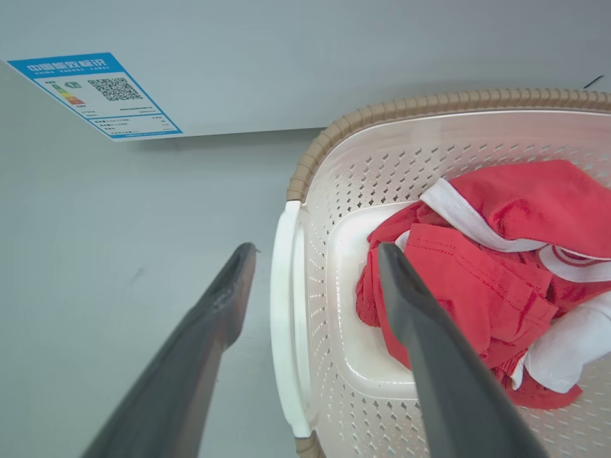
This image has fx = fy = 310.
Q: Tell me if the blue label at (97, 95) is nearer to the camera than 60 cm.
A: yes
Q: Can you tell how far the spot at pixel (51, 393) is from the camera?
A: 30.3 cm
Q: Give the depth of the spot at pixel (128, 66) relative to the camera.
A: 23.9 cm
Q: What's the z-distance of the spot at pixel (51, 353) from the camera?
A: 31.4 cm
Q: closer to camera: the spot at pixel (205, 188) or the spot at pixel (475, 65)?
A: the spot at pixel (475, 65)
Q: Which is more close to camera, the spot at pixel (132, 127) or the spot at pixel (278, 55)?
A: the spot at pixel (278, 55)
